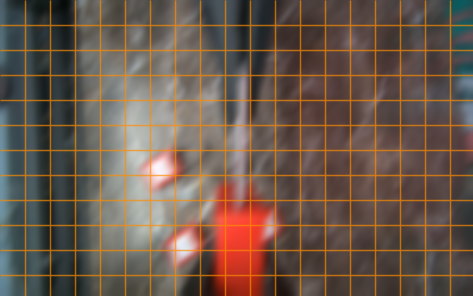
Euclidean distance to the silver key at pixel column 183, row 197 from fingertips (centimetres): 18.1
